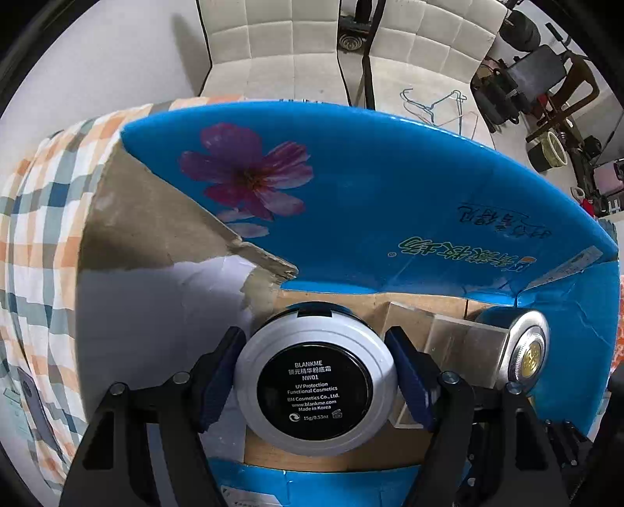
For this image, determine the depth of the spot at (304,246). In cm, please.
Around 11.6 cm

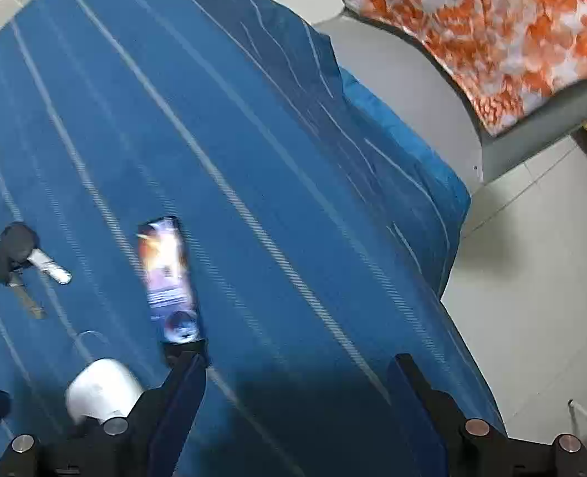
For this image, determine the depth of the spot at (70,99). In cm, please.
Around 19.8 cm

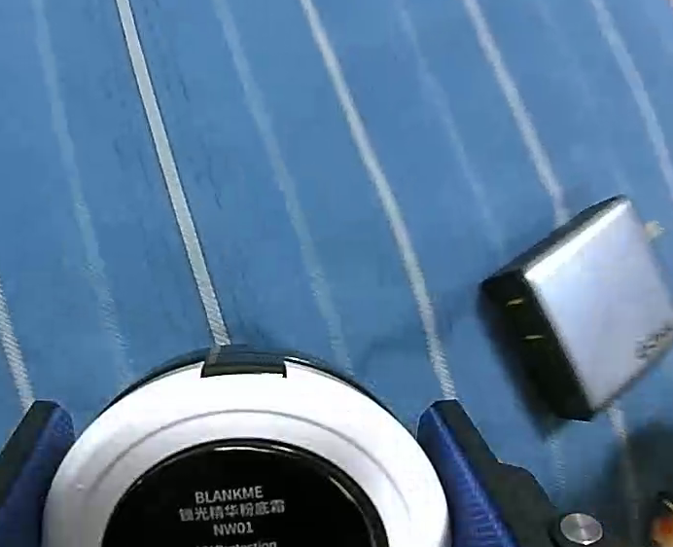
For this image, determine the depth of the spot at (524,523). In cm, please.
Around 8.2 cm

